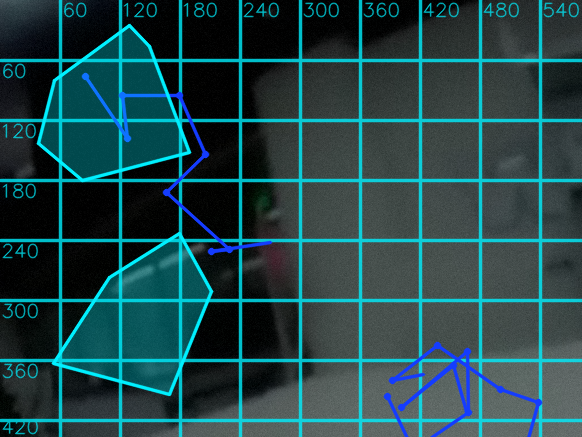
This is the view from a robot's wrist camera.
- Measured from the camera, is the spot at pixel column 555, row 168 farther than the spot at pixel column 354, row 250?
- No.
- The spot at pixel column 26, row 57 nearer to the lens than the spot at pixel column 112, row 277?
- Yes.
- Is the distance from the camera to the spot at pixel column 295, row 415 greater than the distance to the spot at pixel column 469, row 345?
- No.
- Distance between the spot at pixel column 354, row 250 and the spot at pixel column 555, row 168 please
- Straight line: 166 cm.
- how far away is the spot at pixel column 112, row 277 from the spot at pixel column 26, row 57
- Estimated: 435 cm.
